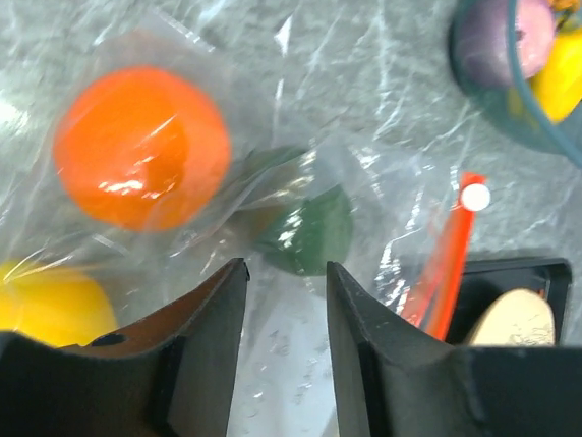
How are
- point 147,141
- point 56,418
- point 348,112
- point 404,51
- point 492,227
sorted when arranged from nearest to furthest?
point 56,418
point 147,141
point 348,112
point 404,51
point 492,227

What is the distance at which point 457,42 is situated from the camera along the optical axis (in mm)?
334

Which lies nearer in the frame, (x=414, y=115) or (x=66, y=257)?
(x=66, y=257)

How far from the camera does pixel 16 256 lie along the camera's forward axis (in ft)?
0.659

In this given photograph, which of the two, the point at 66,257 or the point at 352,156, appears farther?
the point at 352,156

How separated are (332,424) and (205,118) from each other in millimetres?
278

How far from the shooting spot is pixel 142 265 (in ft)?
0.769

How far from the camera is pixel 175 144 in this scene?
160 millimetres

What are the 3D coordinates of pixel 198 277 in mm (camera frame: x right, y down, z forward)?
(-58, 37, 253)

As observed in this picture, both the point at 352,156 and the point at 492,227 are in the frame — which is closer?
the point at 352,156

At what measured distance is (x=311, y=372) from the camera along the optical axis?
0.313m

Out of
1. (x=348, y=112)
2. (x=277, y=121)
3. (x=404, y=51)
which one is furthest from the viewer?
(x=404, y=51)

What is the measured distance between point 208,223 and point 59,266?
82 mm

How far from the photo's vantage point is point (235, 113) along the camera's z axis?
0.824 ft

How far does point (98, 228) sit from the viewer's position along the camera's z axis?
0.719ft

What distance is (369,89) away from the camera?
1.001ft

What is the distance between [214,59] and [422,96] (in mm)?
186

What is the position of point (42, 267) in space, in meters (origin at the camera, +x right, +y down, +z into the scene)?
(-0.129, 0.025, 0.207)

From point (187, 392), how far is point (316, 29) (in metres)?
0.259

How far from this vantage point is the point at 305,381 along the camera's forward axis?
0.312 m

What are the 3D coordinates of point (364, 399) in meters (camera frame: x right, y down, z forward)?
(0.011, 0.028, 0.061)

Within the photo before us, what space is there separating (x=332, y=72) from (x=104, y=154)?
0.603 ft

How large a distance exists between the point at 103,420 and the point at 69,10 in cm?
21.3
